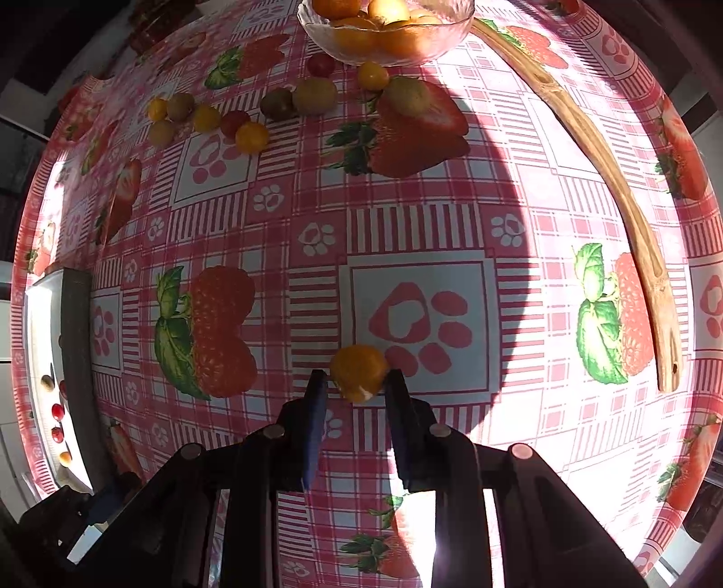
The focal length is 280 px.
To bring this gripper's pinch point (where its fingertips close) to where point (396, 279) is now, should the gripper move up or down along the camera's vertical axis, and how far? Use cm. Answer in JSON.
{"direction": "up", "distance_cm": 5.0}

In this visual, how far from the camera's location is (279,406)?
134 mm

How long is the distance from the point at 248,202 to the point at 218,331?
0.248ft

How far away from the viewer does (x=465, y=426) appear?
0.118 metres

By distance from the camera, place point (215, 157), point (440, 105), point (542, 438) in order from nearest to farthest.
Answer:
point (542, 438), point (440, 105), point (215, 157)

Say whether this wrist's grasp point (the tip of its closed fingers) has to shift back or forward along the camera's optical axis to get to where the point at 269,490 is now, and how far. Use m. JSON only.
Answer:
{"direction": "back", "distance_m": 0.075}

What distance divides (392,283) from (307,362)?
0.183 feet

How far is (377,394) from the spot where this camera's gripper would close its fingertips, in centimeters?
1.0

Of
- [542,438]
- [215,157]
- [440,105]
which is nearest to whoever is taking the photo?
[542,438]

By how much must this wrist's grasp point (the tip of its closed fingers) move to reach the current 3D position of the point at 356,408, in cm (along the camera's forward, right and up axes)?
(-0.1, 0.0, -1.2)

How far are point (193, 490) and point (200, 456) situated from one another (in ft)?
0.042

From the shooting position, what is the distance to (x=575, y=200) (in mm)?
114

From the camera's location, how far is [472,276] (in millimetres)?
122

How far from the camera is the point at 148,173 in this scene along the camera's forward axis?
0.167m

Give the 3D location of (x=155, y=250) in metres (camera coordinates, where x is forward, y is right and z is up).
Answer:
(0.156, -0.140, 0.041)

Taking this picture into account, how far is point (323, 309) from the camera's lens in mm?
133

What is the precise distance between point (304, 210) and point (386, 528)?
7.18 inches

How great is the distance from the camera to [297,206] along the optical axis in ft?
0.458

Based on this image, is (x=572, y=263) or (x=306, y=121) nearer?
(x=572, y=263)

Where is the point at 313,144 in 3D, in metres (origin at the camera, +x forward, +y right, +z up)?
(0.141, -0.024, 0.096)

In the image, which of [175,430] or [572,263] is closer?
[572,263]

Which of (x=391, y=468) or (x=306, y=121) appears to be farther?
(x=306, y=121)

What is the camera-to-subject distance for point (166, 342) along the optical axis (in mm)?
149

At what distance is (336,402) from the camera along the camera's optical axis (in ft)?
0.425

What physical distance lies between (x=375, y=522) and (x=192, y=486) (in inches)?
4.52

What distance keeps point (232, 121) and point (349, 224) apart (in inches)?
4.27

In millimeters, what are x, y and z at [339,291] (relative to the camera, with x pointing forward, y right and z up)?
(133, -7, 8)
